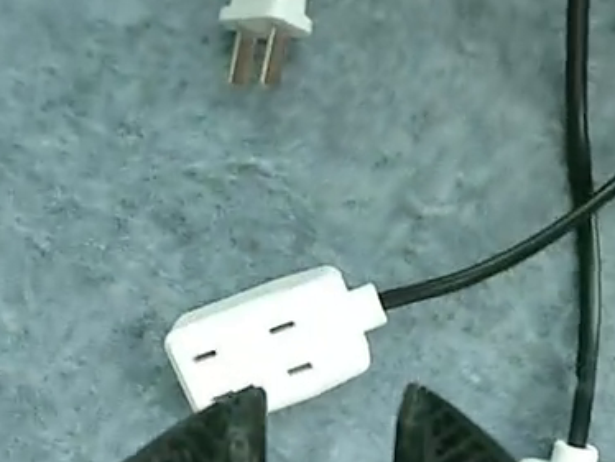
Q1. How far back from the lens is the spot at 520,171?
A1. about 204mm

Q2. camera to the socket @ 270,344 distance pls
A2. about 189mm

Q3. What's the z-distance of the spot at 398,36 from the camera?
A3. about 201mm

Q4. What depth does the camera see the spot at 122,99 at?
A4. about 204mm

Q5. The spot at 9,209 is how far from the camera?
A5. about 207mm

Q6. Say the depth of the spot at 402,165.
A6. about 204mm

